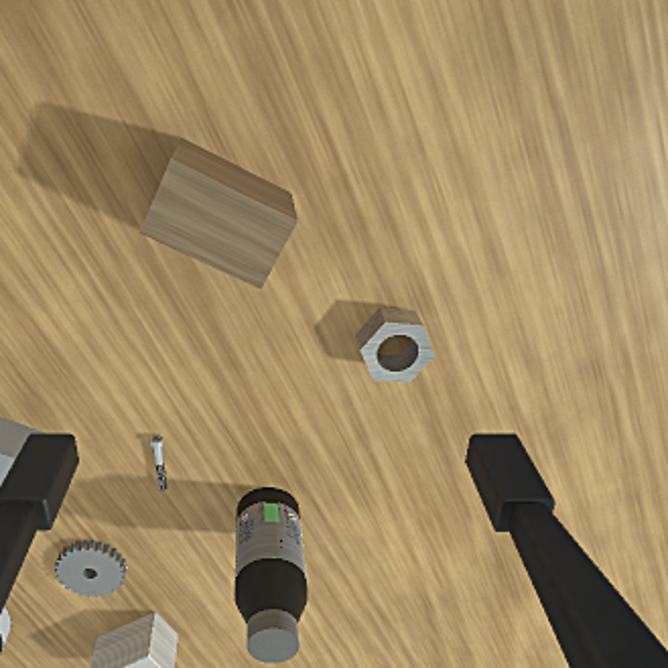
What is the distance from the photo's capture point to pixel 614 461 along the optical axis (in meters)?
0.47

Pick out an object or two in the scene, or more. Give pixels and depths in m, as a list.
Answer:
- nut [403, 360]: 0.398 m
- block [220, 214]: 0.301 m
- bottle [271, 573]: 0.374 m

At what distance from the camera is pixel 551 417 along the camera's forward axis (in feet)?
1.45

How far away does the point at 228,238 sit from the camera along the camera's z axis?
1.005 ft

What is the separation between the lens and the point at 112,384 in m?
0.39

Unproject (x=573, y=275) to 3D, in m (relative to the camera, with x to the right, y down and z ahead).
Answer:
(0.137, -0.034, 0.397)

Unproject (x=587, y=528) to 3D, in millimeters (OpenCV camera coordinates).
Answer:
(184, 144, 493)

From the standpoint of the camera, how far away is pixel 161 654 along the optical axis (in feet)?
1.53

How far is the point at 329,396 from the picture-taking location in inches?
16.36

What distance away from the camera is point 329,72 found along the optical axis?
12.96 inches

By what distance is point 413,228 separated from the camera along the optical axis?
0.37 meters
